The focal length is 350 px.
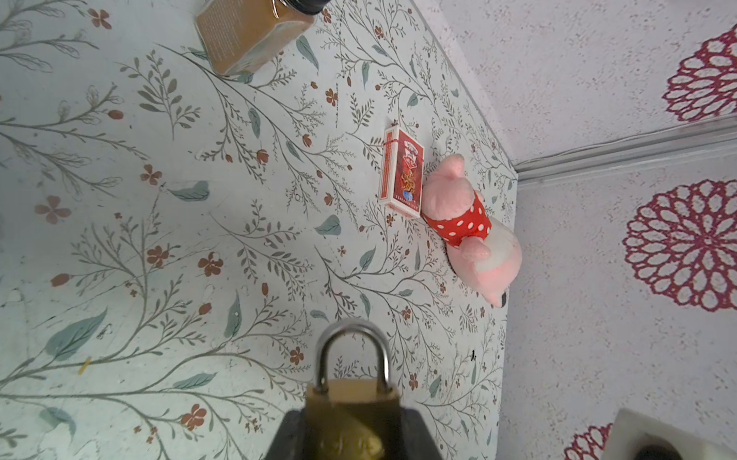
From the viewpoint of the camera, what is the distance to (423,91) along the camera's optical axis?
19.43 inches

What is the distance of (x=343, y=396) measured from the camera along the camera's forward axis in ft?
0.280

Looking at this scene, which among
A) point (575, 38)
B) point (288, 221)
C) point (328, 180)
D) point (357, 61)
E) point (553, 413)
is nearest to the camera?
point (288, 221)

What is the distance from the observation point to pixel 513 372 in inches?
25.66

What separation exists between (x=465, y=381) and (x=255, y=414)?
341 millimetres

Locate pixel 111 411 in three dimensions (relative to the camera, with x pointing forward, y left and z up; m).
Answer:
(0.193, 0.149, -0.099)

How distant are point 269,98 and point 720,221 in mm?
689

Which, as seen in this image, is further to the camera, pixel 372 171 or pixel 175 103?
pixel 372 171

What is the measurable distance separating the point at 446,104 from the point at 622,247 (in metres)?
0.398

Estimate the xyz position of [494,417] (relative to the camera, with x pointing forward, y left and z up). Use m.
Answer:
(0.563, -0.199, -0.282)

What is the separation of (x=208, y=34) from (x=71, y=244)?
0.519ft

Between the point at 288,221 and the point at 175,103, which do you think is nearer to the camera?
the point at 175,103

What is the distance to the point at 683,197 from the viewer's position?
23.84 inches

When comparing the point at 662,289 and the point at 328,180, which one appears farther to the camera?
the point at 662,289

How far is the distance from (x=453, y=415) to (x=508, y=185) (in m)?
0.432

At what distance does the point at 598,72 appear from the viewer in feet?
1.896

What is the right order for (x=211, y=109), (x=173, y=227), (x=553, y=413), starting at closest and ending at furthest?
(x=173, y=227)
(x=211, y=109)
(x=553, y=413)

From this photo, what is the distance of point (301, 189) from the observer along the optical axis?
313 millimetres

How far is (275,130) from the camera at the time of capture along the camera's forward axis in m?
0.298

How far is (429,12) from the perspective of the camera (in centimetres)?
54.1

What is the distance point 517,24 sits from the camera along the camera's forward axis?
54.5 centimetres

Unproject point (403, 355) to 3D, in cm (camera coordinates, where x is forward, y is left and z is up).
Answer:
(40.5, -3.9, -13.6)

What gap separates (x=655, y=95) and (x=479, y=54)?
289 mm
